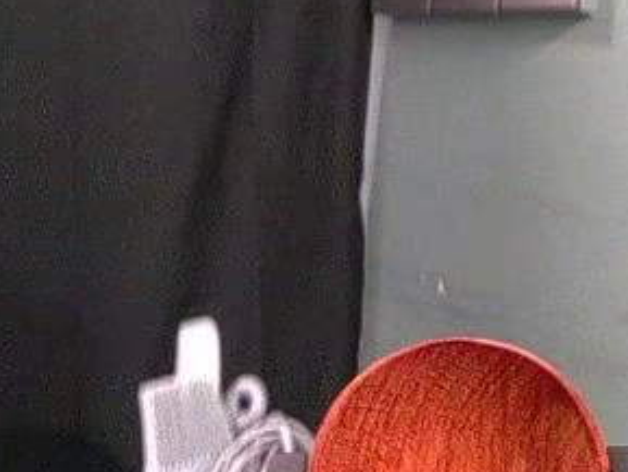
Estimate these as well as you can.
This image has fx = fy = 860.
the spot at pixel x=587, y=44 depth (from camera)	785 mm
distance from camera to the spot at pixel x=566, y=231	818 mm
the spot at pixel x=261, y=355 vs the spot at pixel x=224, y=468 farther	the spot at pixel x=261, y=355
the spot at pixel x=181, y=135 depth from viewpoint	915 mm
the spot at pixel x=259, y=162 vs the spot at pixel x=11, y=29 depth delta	136 mm
